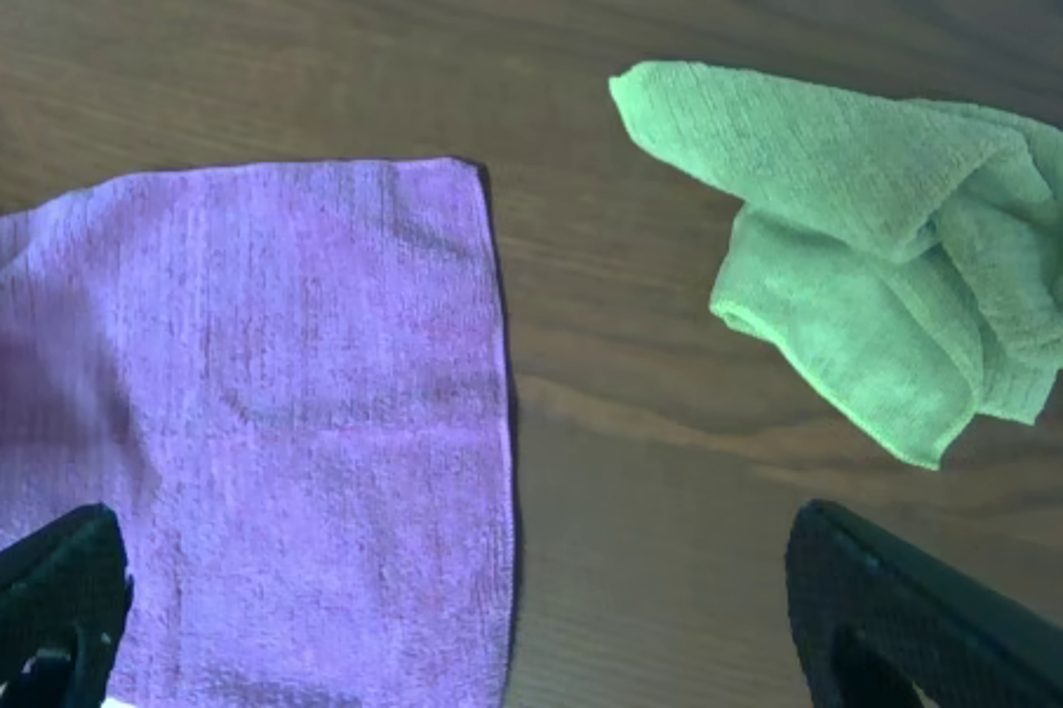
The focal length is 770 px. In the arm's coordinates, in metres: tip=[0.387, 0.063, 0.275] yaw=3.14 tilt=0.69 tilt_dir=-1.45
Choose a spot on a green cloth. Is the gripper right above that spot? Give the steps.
Green cloth: pixel (960, 252)
Going straight down, the gripper lands at: (507, 502)
Offset right in the image ≈ 0.203 m
Offset up in the image ≈ 0.107 m
Image right, in the arm's axes = (cos(yaw), sin(yaw)) = (cos(3.14), sin(3.14)) = (-1.000, 0.002)
Image up, in the arm's axes = (-sin(yaw), cos(yaw)) = (-0.002, -1.000)
Move = offset right × image right + offset up × image up = 0.203 × (-1.000, 0.002) + 0.107 × (-0.002, -1.000) = (-0.203, -0.107) m
Goal = tip + move = (0.387, 0.063) + (-0.203, -0.107) = (0.184, -0.044) m
Length of the move = √((-0.203)² + (-0.107)²) = 0.229 m
Lined up (within 0.02 m)? 0.229 ≥ 0.02, so no
